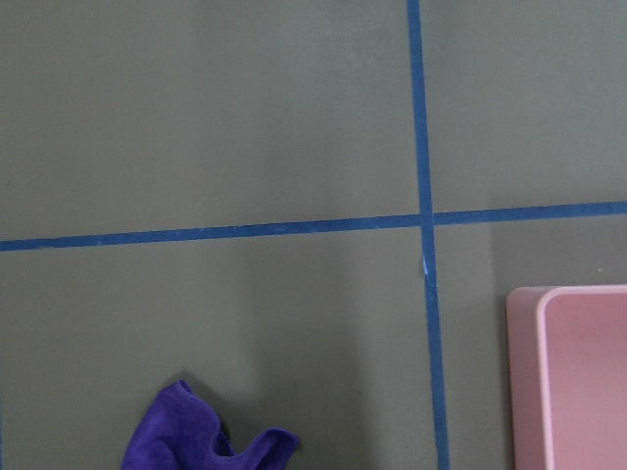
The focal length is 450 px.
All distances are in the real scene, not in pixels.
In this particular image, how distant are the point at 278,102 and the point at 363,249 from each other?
5.74 inches

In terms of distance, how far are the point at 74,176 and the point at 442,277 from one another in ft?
1.114

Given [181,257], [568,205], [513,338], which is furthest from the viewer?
[181,257]

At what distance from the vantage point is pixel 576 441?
345 mm

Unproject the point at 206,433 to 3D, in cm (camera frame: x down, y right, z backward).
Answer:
(16.6, -9.0, -37.5)

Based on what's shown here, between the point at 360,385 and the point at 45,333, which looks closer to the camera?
the point at 360,385

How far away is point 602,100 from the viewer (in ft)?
1.154

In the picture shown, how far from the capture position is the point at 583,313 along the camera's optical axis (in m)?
0.348

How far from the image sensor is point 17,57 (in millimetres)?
430

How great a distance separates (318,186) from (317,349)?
0.137 m

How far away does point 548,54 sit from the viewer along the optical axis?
0.359 metres

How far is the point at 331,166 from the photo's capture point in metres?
0.382

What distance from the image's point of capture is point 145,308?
0.404 meters

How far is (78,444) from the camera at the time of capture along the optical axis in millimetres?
411

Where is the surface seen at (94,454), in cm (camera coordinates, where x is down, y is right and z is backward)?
(20.0, -19.9, -40.8)

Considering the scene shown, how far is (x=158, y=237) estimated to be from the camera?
0.403m

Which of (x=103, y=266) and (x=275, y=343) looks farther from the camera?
(x=103, y=266)

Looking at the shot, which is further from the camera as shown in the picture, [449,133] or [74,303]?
[74,303]

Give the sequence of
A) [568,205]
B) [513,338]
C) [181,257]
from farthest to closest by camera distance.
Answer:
1. [181,257]
2. [568,205]
3. [513,338]

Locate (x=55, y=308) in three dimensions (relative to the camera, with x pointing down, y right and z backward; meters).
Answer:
(0.070, -0.239, -0.417)

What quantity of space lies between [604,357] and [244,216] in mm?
306

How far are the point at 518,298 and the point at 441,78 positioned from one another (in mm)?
184
